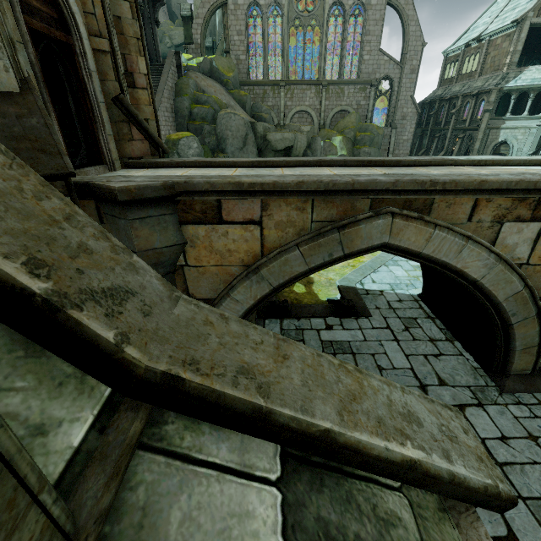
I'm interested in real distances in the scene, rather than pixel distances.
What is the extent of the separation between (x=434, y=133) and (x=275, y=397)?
47.1m

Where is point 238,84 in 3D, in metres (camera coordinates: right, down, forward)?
(-3.60, -21.07, 30.72)

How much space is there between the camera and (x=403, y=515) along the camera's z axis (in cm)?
135

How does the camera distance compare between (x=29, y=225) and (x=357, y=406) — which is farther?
(x=357, y=406)

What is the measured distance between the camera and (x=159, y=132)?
9.97 m

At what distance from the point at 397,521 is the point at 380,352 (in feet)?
23.6

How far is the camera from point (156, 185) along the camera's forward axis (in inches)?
181

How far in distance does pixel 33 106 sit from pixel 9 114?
367 millimetres

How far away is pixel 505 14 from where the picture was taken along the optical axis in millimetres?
28625

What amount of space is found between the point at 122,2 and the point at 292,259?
9625 mm

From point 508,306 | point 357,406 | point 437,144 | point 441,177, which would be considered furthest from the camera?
point 437,144

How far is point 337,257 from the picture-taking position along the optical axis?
5.39 meters

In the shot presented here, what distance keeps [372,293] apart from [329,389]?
9.94 metres

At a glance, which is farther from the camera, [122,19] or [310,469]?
[122,19]

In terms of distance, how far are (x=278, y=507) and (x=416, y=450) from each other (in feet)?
2.71

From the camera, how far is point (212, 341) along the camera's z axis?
1376 millimetres

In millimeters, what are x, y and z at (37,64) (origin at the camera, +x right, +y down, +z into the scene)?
(-4295, -3796, 4988)

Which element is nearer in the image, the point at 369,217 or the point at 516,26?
the point at 369,217

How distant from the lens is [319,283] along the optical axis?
1334 cm

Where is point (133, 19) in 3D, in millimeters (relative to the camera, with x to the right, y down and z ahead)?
(-4285, -7818, 8438)

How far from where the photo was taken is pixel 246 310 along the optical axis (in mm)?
6004

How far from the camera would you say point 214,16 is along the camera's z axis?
4438 centimetres

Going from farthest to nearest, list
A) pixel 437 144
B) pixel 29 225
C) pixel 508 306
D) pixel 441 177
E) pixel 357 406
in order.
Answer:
pixel 437 144, pixel 508 306, pixel 441 177, pixel 357 406, pixel 29 225
